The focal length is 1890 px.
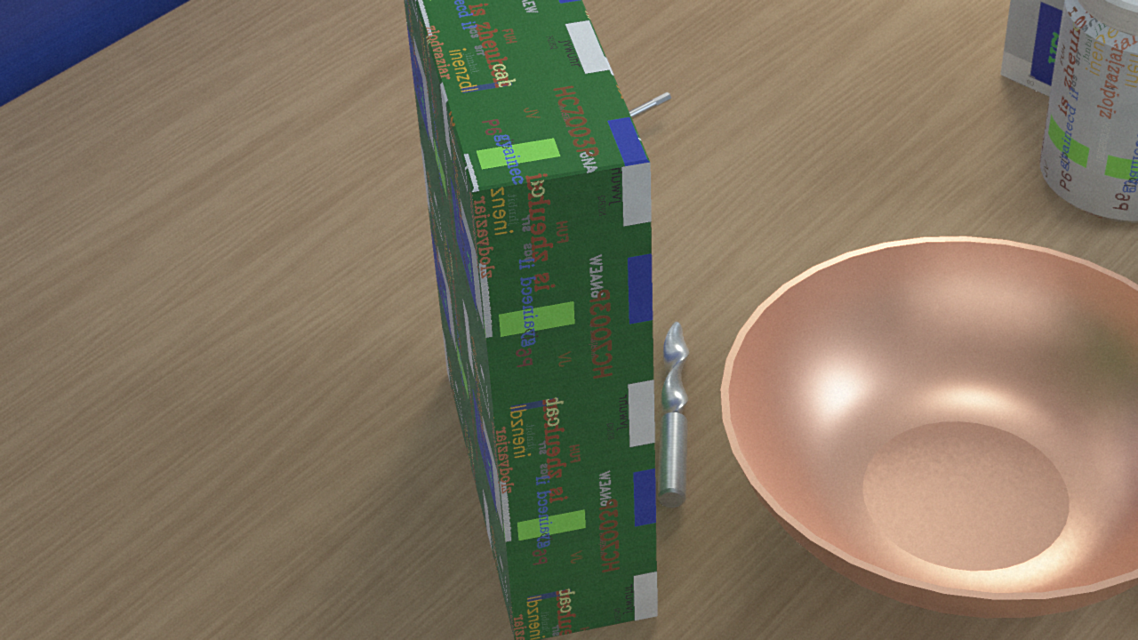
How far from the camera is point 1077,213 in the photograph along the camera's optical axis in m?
0.89

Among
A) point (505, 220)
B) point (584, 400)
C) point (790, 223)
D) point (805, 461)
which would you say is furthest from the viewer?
point (790, 223)

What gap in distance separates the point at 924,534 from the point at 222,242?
363 millimetres

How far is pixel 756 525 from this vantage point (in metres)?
0.75

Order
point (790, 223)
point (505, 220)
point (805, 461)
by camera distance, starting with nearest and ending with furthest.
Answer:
1. point (505, 220)
2. point (805, 461)
3. point (790, 223)

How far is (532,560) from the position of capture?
0.68 meters

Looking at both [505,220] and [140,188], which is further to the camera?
[140,188]

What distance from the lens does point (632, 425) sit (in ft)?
2.12

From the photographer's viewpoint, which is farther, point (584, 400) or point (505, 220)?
point (584, 400)

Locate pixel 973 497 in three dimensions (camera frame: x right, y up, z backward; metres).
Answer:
(0.161, -0.070, -0.751)

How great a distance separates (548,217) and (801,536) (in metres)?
0.17

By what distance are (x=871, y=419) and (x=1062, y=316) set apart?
90mm

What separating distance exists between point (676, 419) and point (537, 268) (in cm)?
20.4

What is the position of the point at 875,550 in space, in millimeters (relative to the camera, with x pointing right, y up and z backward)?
(118, -89, -731)

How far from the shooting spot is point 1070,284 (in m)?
0.78

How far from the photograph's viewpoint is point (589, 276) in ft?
1.96

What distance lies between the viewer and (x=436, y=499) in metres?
0.77

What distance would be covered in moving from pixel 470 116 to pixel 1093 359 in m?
0.32

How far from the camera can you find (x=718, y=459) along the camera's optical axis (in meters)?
0.78

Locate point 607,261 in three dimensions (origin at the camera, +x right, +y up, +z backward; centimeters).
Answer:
(1.2, 1.8, -59.6)

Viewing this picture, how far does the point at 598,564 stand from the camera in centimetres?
69.0

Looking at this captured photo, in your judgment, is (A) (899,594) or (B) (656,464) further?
(B) (656,464)

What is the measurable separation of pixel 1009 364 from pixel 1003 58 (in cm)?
23.4
